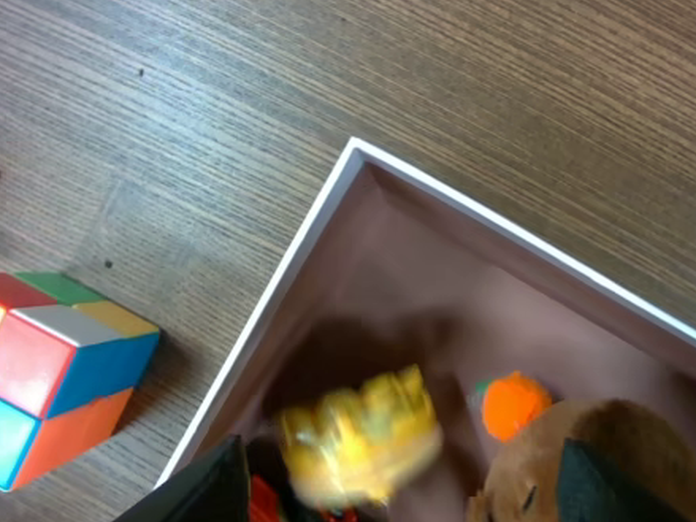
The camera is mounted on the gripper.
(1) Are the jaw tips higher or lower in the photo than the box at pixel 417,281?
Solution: Lower.
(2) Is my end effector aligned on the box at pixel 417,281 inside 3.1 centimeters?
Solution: Yes.
